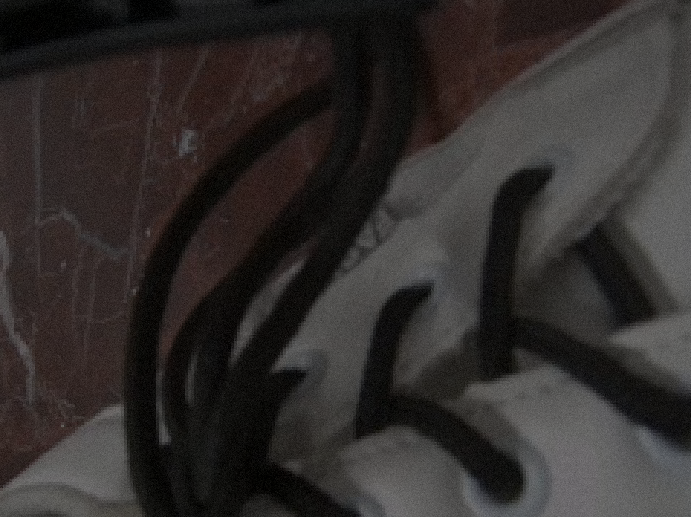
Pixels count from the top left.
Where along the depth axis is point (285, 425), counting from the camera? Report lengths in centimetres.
Looks like 8.5 cm.
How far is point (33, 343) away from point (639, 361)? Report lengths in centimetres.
26.1 cm
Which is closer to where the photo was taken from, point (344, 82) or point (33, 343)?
Point (344, 82) is nearer the lens.
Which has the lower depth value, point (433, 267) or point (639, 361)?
I'd say point (639, 361).
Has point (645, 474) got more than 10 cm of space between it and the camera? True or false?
false
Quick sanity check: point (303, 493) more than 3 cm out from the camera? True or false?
true
